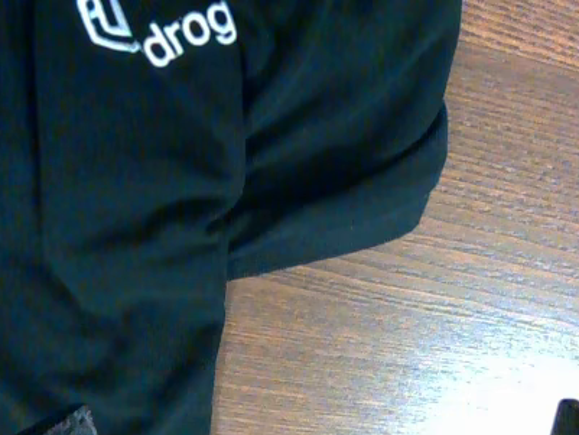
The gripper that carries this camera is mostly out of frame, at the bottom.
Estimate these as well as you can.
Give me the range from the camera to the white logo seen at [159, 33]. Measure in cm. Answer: 14 cm
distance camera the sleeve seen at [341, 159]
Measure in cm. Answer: 16 cm
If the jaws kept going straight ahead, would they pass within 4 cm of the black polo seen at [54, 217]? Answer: No
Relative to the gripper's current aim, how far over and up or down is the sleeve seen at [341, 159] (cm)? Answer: Right 1 cm and up 3 cm
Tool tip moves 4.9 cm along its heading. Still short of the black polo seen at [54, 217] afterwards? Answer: Yes
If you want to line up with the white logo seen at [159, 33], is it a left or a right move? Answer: Left
